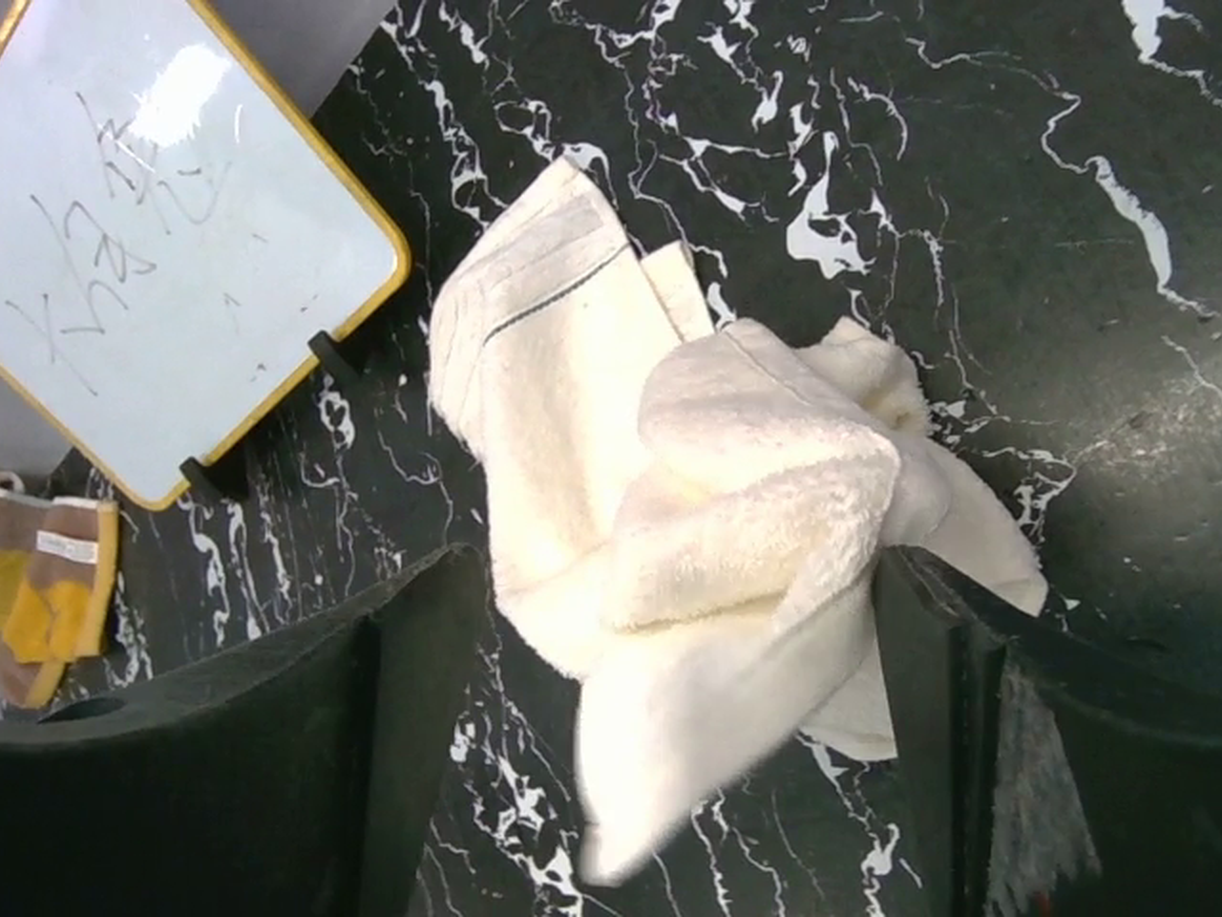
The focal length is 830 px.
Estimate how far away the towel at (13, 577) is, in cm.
69.8
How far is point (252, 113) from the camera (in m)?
0.393
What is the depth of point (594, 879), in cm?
36.9
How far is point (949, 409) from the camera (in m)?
0.290
